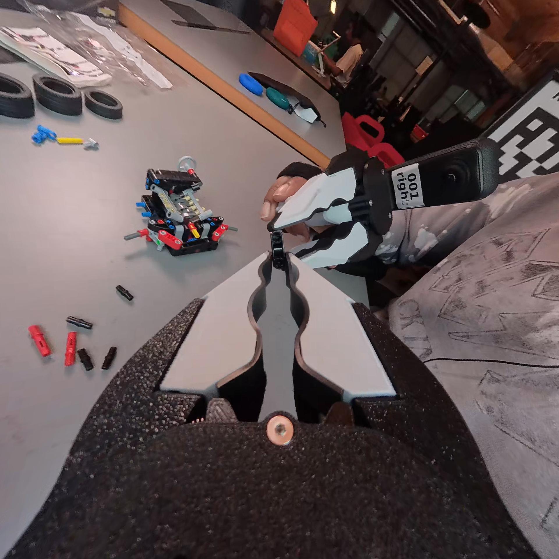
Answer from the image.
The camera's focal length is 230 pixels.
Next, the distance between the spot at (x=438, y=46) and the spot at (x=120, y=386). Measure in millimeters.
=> I'd say 6516 mm.
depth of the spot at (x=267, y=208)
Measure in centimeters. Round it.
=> 22 cm from the camera.
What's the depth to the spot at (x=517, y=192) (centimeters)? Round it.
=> Looks like 29 cm.
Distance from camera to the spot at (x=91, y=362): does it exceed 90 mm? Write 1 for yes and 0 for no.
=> 1
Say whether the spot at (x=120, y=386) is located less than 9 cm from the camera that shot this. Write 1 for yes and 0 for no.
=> 1
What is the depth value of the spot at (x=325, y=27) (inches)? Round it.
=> It's roughly 152 in from the lens.
